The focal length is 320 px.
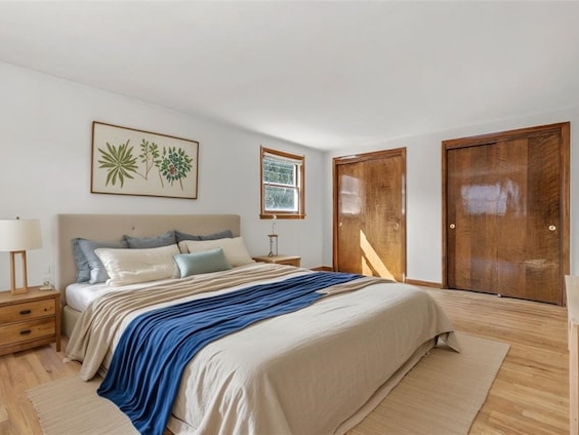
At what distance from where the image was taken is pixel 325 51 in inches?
96.8

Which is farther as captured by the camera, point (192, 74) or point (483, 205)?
point (483, 205)

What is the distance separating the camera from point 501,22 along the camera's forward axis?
2120mm

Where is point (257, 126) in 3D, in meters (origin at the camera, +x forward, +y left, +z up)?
(4.45, 0.44, 1.26)

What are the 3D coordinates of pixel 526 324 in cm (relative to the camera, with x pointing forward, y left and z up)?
(329, -241, -109)

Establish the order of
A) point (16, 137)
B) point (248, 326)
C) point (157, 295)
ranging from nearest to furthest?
point (248, 326)
point (157, 295)
point (16, 137)

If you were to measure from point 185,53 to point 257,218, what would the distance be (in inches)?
108

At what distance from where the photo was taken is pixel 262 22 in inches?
82.3

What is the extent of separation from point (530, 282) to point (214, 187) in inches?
169

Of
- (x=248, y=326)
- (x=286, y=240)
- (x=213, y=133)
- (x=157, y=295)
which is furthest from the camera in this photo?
(x=286, y=240)

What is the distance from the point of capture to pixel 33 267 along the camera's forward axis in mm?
2811

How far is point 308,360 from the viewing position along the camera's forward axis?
1.50m

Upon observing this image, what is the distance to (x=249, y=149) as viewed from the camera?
4.75m

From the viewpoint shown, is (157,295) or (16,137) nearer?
(157,295)

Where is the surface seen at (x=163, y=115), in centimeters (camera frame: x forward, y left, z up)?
(372, 147, 119)

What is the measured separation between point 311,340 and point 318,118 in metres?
3.13

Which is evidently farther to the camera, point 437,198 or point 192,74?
point 437,198

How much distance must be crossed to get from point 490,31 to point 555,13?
0.35 meters

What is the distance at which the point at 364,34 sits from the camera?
2.23 metres

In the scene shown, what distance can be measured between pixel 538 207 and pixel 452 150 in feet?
4.32

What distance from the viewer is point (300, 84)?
120 inches

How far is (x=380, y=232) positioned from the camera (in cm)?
547

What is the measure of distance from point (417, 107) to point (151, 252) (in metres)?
3.31
